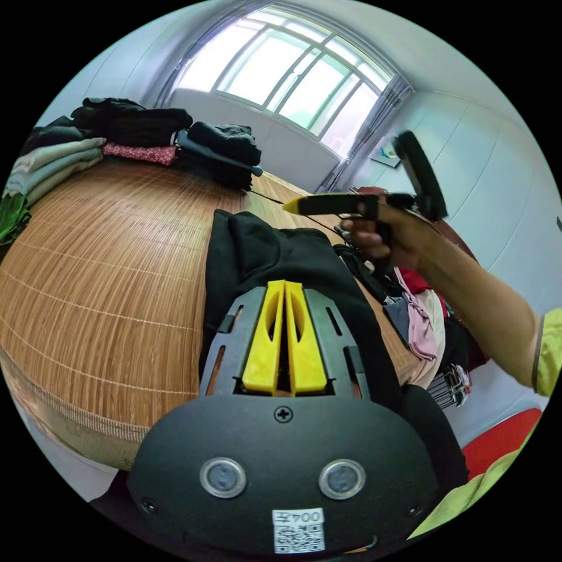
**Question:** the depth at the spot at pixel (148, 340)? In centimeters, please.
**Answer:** 15.3

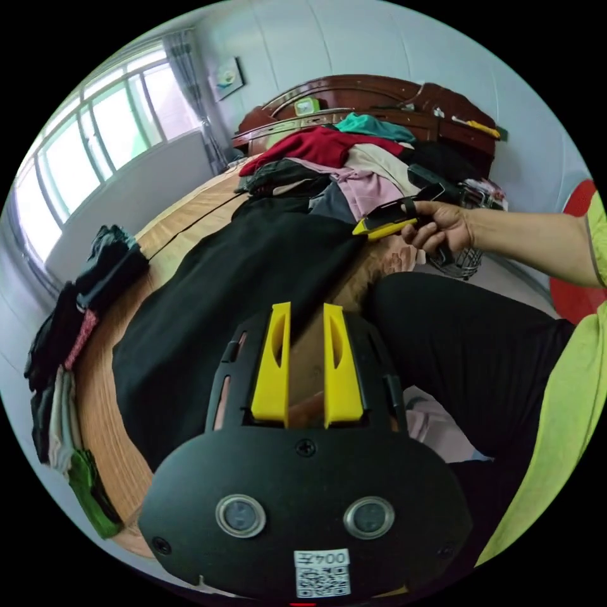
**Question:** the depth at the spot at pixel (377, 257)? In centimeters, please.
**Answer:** 40.8

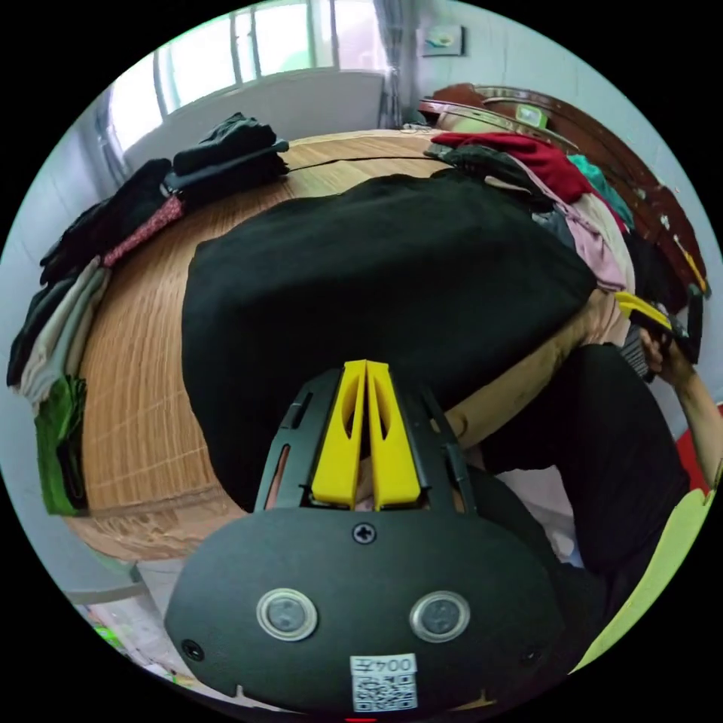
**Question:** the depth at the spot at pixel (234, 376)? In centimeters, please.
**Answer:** 17.2

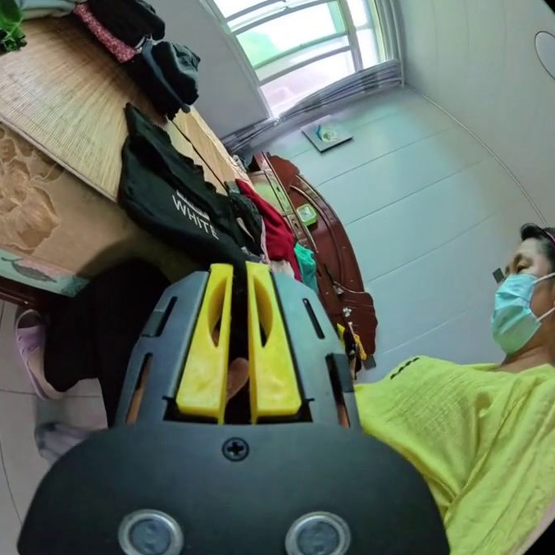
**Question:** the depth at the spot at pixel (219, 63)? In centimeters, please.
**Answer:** 209.4

